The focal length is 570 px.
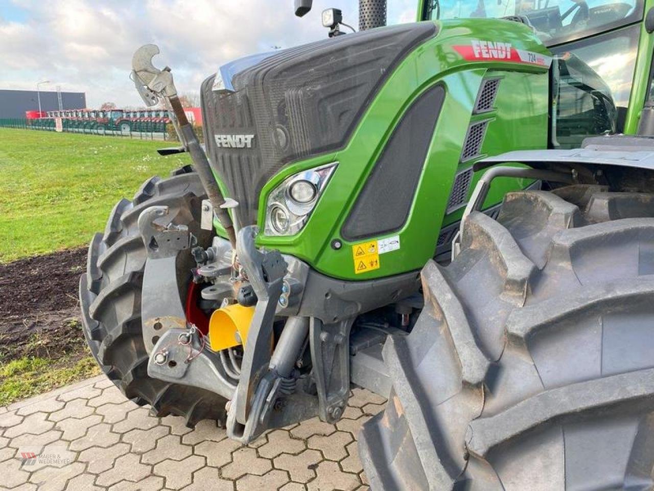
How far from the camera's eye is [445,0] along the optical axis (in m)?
3.17

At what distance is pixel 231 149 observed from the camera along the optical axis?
6.88ft

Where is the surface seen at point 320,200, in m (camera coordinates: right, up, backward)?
(-0.02, 0.15, -1.90)

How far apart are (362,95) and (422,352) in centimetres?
90

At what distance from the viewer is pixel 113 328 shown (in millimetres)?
2682

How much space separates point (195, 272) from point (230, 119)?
0.73 m

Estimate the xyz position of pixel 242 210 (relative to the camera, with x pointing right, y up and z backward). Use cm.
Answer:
(-31, 13, -209)

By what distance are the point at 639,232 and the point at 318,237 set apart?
0.94m

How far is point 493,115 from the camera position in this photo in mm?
2262

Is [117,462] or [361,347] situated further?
[117,462]

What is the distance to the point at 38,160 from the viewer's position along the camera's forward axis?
19734 millimetres

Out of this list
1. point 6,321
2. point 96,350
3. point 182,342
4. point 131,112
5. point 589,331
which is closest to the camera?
point 589,331

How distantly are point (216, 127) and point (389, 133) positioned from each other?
2.15 ft

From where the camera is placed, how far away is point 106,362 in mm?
2701

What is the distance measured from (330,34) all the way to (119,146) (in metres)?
26.3

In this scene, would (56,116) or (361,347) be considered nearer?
(361,347)

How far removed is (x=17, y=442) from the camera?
10.5ft

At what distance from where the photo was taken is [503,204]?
1.98 metres

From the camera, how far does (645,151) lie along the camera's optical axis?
1651 millimetres

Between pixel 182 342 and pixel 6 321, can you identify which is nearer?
pixel 182 342

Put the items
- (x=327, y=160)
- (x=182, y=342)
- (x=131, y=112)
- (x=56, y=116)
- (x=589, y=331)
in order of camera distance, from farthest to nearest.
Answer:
(x=56, y=116), (x=131, y=112), (x=182, y=342), (x=327, y=160), (x=589, y=331)

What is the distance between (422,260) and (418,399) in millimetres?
871

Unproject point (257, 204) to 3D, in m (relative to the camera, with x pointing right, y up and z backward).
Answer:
(-0.24, 0.15, -2.03)
